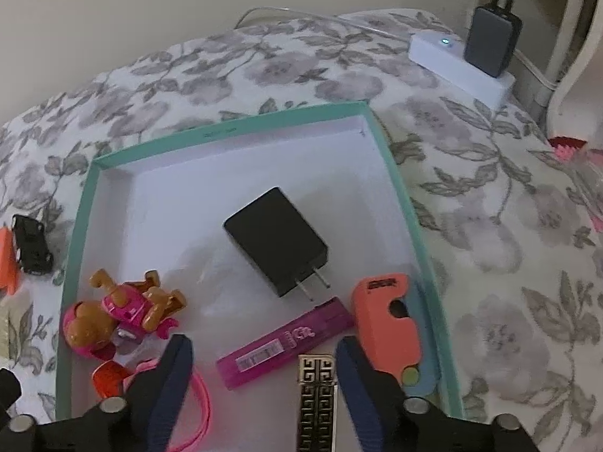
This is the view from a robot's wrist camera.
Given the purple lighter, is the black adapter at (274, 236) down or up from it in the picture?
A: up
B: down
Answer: A
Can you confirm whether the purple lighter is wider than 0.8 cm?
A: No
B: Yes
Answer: B
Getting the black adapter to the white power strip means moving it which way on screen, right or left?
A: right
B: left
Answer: A
